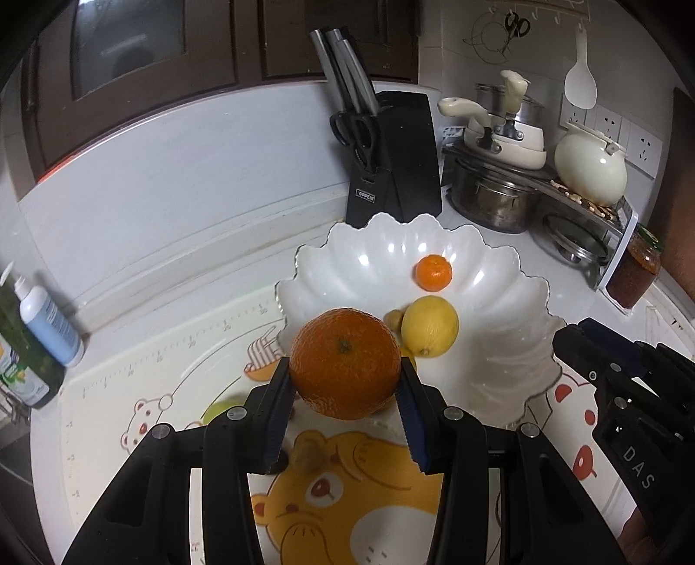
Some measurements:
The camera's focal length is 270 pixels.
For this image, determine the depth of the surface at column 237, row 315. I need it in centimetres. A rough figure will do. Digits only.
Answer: 31
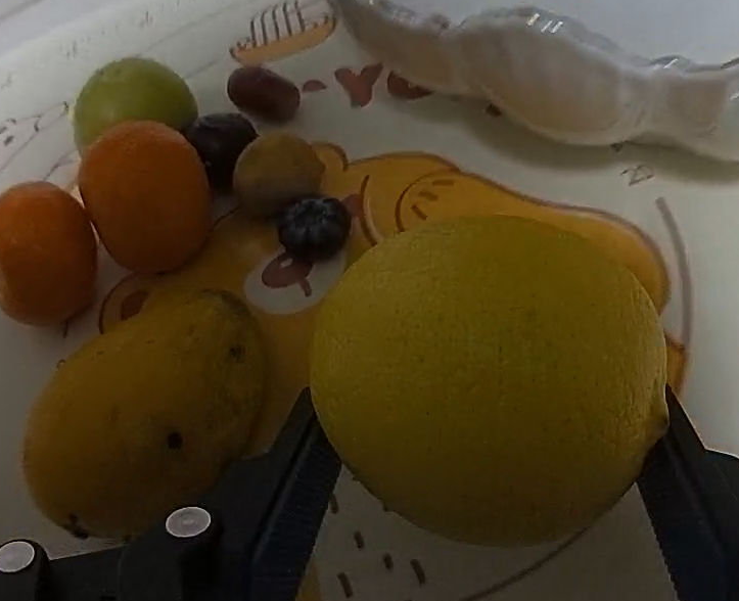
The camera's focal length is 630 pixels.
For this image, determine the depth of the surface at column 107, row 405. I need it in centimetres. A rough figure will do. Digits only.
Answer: 13
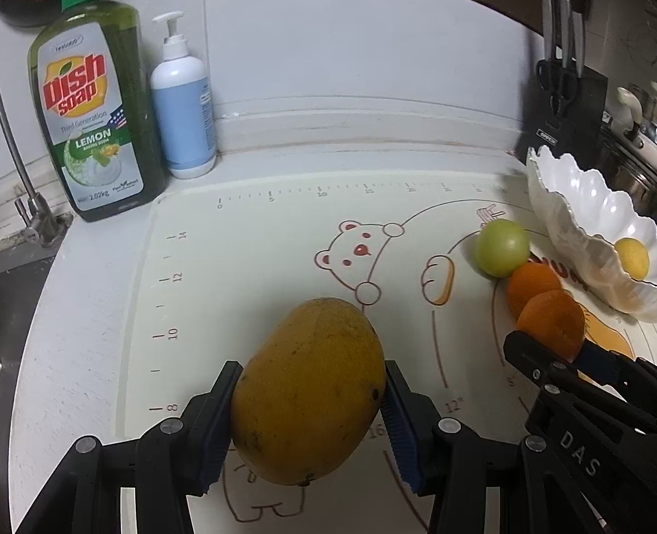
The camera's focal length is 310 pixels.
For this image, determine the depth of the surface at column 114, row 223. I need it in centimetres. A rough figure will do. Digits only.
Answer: 25
